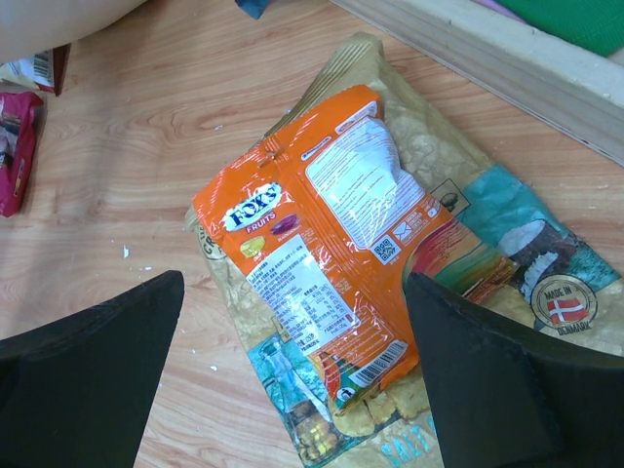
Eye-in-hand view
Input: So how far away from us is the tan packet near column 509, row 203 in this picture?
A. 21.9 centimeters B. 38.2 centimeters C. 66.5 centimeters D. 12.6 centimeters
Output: A.
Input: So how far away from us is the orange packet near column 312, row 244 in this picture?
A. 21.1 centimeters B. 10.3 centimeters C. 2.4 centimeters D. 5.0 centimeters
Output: A.
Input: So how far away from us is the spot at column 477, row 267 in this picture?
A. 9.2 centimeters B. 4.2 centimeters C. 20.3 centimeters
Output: C.
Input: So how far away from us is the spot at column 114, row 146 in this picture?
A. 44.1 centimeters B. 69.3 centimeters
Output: A.
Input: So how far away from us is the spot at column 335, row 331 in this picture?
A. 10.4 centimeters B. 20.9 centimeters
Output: B.
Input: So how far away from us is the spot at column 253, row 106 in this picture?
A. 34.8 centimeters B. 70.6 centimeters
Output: A.
